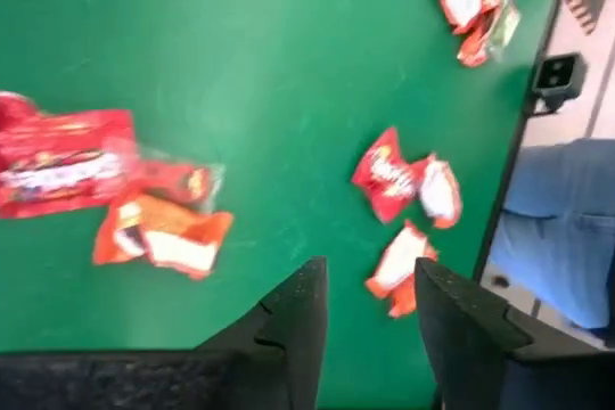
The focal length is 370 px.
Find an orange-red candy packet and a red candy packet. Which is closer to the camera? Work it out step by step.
Orange-red candy packet: pixel (152, 228), depth ≈ 22.8 cm
Red candy packet: pixel (387, 178), depth ≈ 33.1 cm
Compare the depths: 22.8 < 33.1
Closer: orange-red candy packet
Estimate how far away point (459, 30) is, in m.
0.370
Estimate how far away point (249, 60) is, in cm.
27.7
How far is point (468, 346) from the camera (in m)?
0.072
